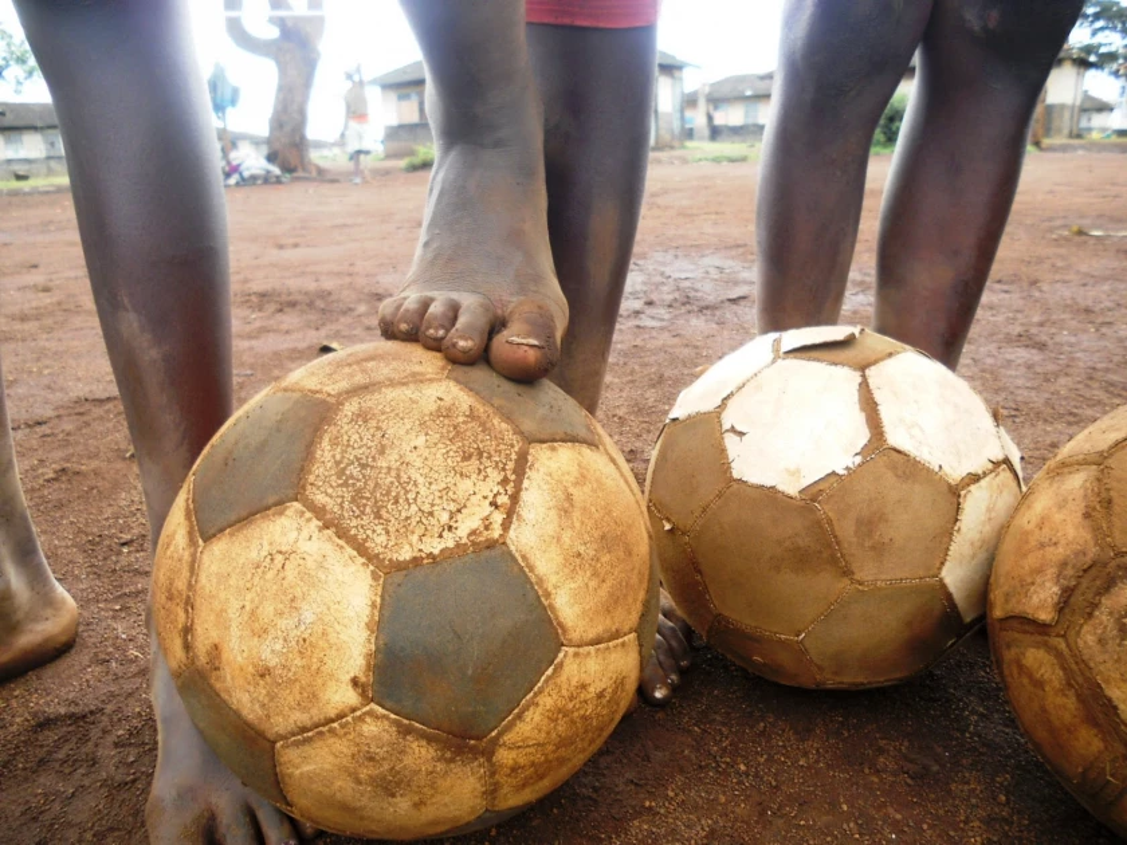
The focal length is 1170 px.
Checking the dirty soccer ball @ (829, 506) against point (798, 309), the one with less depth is the dirty soccer ball @ (829, 506).
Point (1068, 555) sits 0.61 m from the camera.
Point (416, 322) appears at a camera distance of 0.68 m.
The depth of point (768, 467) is 0.70 m.
